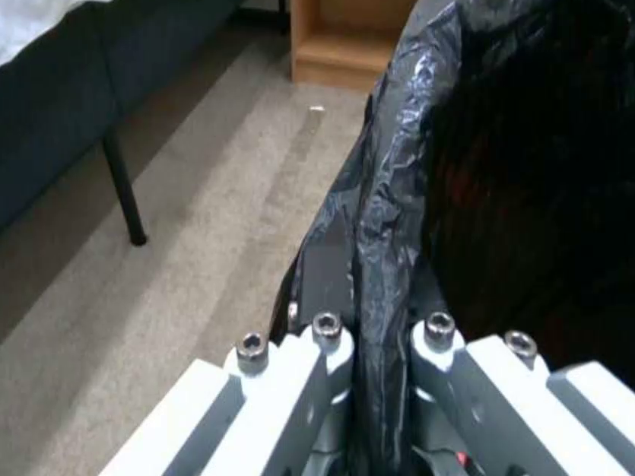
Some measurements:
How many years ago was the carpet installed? The age of the carpet cannot be determined from the photo.
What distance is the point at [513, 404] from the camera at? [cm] 6.6 cm
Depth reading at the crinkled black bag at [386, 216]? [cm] 10.1 cm
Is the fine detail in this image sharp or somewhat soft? The image is somewhat soft, with limited fine detail.
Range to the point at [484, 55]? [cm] 12.8 cm
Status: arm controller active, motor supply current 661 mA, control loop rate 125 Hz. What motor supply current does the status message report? The reported motor supply current is 661 mA.
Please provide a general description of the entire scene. A gripper with pale fingers and metal bolts is positioned at the edge of a crinkled black plastic bag, whose dark interior occupies the right side of the view. A beige or grey carpet lies beyond it, with a dark piece of furniture on a thin black leg at the left. A wooden piece of furniture is visible at the top.
